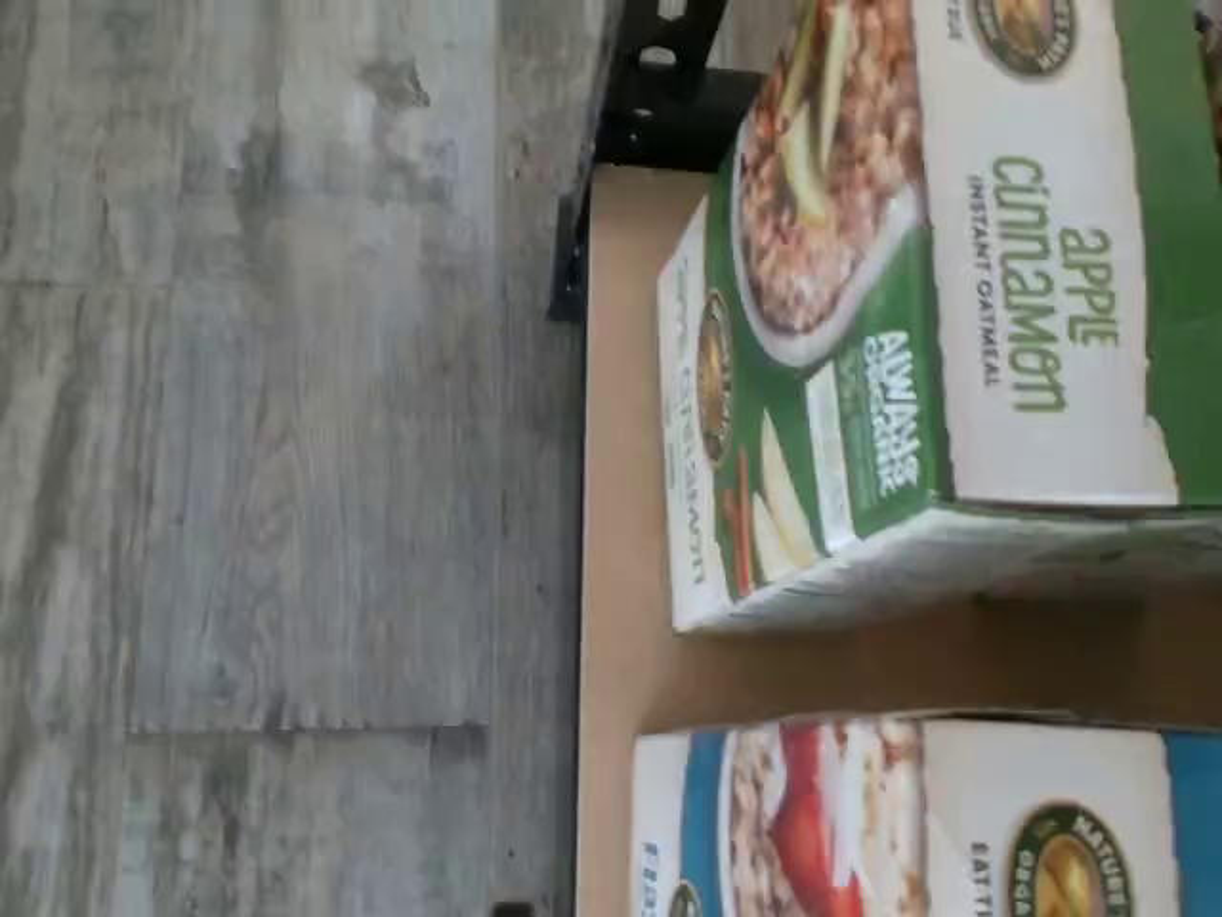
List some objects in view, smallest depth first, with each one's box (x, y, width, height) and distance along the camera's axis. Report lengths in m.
- blue oatmeal box: [632, 716, 590, 201], 0.182 m
- green oatmeal box: [657, 0, 565, 630], 0.200 m

